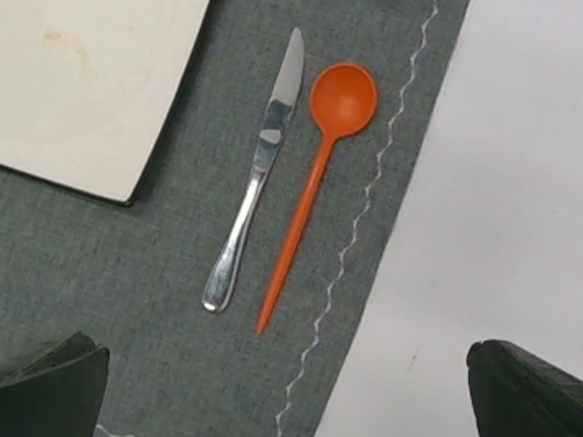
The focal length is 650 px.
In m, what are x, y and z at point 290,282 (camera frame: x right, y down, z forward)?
(-0.001, 0.040, 0.401)

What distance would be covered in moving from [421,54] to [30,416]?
14.30 inches

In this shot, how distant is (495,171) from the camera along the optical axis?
41.0 centimetres

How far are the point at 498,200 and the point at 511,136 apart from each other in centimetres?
4.2

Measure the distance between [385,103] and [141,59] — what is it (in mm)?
155

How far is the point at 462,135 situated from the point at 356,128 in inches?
2.72

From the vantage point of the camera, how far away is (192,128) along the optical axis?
1.347ft

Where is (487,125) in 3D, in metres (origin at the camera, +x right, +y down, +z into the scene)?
(0.125, -0.059, 0.413)

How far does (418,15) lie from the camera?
0.420 m

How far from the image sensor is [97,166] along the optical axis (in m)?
0.389

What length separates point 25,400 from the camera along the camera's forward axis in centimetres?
10.4

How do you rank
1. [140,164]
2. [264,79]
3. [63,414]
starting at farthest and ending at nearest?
1. [264,79]
2. [140,164]
3. [63,414]

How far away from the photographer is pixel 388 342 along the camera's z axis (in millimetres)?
398

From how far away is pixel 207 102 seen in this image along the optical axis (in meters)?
0.412

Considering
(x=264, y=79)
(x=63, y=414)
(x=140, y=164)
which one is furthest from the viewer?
(x=264, y=79)

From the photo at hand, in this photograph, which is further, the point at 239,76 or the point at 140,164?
the point at 239,76

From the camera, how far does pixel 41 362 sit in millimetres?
114

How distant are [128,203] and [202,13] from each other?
127 mm

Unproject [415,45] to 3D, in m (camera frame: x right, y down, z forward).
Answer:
(0.079, -0.110, 0.418)

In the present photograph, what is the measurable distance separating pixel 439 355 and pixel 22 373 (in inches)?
12.86

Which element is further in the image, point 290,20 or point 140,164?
point 290,20

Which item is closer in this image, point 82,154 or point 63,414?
point 63,414

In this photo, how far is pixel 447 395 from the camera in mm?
395
